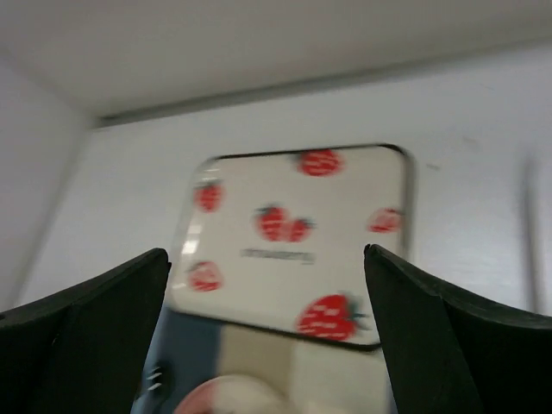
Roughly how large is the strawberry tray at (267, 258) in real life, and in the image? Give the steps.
Physical size ≈ 26.3 cm
Edge pixels: (273, 330), (310, 150)
Size in pixels = √((310 − 273)² + (330 − 150)²) = 184 px
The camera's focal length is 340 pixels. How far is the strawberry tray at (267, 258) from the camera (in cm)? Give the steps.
Depth = focal length × physical size ÷ size in pixels = 340 × 26.3 ÷ 184 = 48.6 cm
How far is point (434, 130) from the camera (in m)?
0.449
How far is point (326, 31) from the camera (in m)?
0.503
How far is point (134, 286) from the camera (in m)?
0.114
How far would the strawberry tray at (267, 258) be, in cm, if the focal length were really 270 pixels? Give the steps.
Depth = focal length × physical size ÷ size in pixels = 270 × 26.3 ÷ 184 = 38.6 cm
